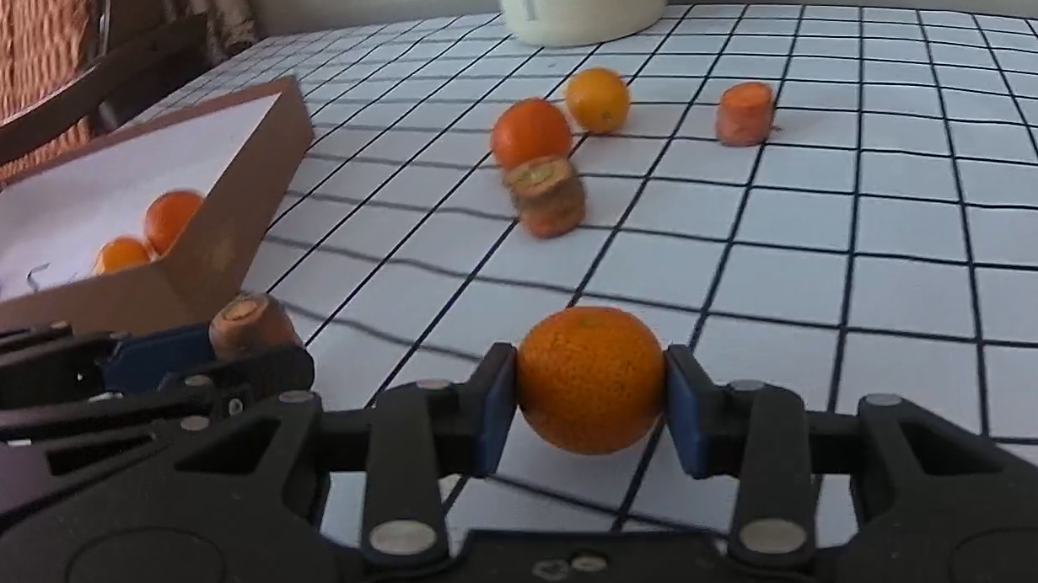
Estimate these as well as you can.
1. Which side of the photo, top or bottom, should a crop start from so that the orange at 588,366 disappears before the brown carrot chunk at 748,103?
bottom
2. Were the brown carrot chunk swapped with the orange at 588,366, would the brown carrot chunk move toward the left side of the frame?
yes
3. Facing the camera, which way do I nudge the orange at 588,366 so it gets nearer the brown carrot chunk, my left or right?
left
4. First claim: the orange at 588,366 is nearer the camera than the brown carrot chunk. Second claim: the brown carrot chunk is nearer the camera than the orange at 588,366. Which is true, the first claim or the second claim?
the first claim
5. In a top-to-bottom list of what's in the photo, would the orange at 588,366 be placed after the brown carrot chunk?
yes
